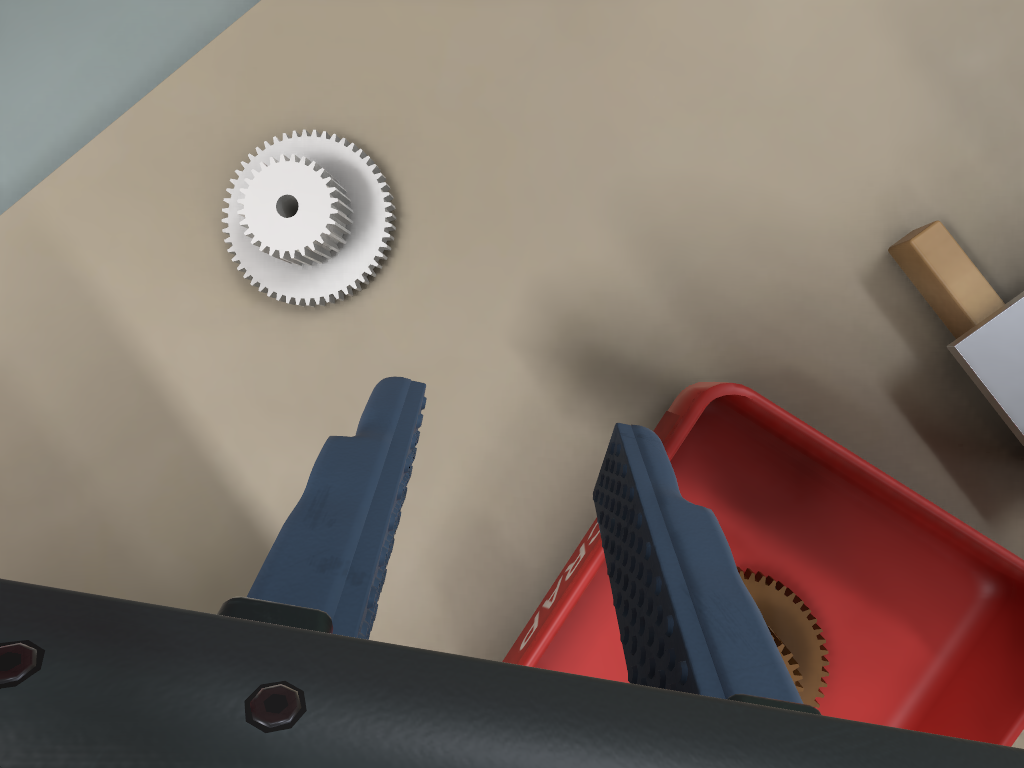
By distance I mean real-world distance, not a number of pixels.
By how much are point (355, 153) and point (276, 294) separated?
0.164 feet

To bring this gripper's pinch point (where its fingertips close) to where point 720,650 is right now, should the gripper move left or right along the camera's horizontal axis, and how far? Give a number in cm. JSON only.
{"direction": "right", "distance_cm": 2.8}

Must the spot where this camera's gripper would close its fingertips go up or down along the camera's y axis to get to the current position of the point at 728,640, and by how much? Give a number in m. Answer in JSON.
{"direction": "down", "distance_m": 0.022}

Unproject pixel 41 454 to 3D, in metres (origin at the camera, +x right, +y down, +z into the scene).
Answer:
(-0.154, 0.023, 0.221)

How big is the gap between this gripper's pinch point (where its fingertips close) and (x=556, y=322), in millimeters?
64

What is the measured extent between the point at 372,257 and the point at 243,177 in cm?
4.8

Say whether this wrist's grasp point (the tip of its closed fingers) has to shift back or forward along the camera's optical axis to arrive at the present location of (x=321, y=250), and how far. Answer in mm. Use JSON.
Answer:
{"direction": "forward", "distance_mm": 47}

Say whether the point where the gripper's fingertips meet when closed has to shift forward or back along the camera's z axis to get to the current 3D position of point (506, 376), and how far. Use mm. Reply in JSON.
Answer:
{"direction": "forward", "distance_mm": 56}

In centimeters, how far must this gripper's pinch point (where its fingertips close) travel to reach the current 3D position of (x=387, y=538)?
5.2

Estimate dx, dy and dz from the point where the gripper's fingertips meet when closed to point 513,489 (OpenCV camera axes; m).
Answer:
(0.000, 0.020, 0.056)

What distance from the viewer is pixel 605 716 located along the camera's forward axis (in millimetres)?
61

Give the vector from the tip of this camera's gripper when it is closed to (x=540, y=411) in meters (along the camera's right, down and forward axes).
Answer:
(0.009, -0.004, 0.055)

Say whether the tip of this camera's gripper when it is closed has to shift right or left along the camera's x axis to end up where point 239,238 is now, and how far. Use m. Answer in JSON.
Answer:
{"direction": "left", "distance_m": 0.085}

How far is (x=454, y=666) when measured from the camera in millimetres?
62

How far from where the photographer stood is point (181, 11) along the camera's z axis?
22.7cm

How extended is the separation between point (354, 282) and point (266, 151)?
49 mm

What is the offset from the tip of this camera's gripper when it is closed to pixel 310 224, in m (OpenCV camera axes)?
(-0.058, -0.058, 0.041)

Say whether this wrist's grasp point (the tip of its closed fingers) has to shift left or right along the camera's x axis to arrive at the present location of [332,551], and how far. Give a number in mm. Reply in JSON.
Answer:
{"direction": "left", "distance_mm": 24}

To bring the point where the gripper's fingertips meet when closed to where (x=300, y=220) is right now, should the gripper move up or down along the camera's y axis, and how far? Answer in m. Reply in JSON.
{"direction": "up", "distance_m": 0.059}

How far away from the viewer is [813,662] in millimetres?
193
